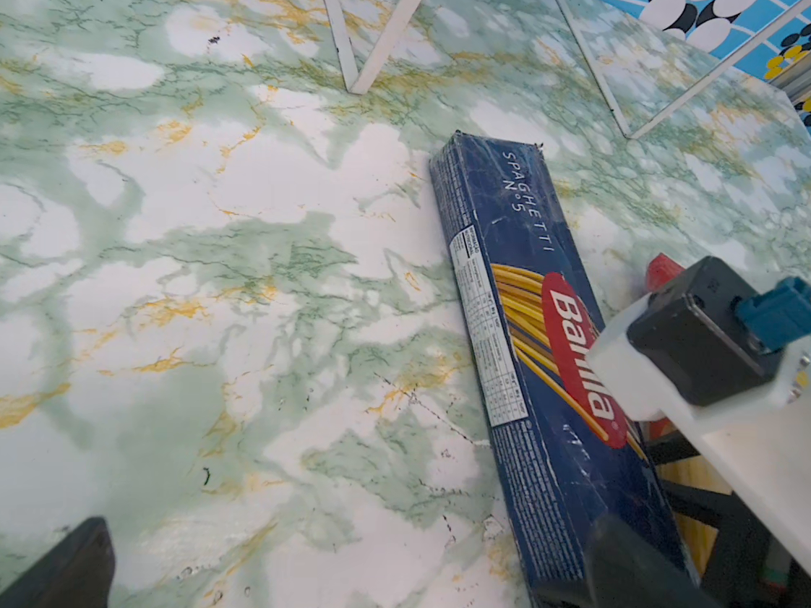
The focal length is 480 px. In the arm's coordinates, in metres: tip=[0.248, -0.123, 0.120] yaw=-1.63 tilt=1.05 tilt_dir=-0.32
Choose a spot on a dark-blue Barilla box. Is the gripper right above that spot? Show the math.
Dark-blue Barilla box: pixel (524, 325)
Spot straight below the gripper: (223, 556)
Gap right in the image ≈ 0.132 m
Gap up in the image ≈ 0.093 m
Image right, in the arm's axes = (cos(yaw), sin(yaw)) = (cos(-1.63), sin(-1.63)) = (-0.059, -0.998)
Image up, in the arm's axes = (-sin(yaw), cos(yaw)) = (0.998, -0.059)
Move = gap right × image right + gap up × image up = 0.132 × (-0.059, -0.998) + 0.093 × (0.998, -0.059) = (0.085, -0.137) m
New position = tip + move = (0.248, -0.123) + (0.085, -0.137) = (0.333, -0.260) m
Distance to move = √(0.085² + (-0.137)²) = 0.161 m
Lined up (within 0.02 m)? 0.161 ≥ 0.02, so no
